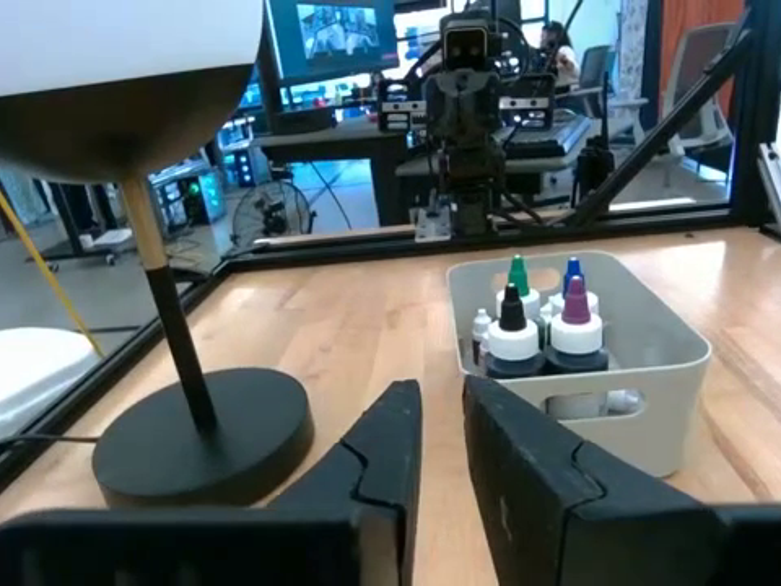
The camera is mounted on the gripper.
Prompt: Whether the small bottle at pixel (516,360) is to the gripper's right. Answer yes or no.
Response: yes

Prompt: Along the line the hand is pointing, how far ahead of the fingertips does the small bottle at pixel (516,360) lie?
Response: 0.164 metres

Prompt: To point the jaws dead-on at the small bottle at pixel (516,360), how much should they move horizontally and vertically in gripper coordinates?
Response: right: 0.060 metres and down: 0.075 metres

